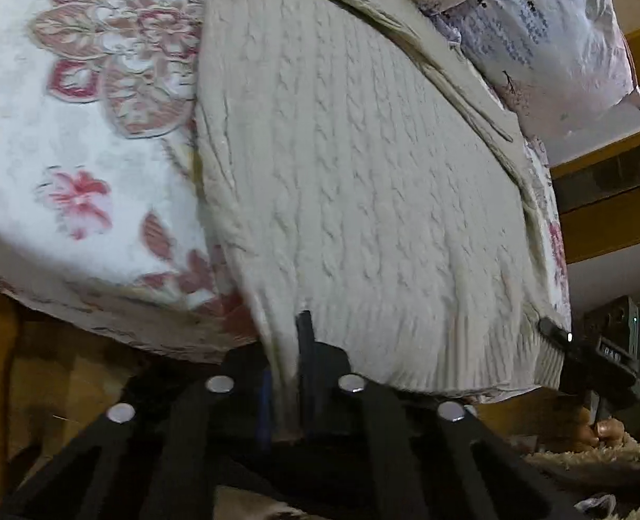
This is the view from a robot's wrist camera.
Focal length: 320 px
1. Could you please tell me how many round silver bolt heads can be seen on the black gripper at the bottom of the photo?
Four bolt heads
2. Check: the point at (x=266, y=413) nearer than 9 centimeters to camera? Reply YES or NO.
YES
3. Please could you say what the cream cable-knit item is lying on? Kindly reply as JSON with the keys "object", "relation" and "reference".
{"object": "cream cable-knit item", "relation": "on", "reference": "floral bedspread"}
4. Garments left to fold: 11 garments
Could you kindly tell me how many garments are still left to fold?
11 garments
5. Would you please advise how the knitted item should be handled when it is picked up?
Grip it gently by a thick folded part so the knit doesn't snag or stretch.
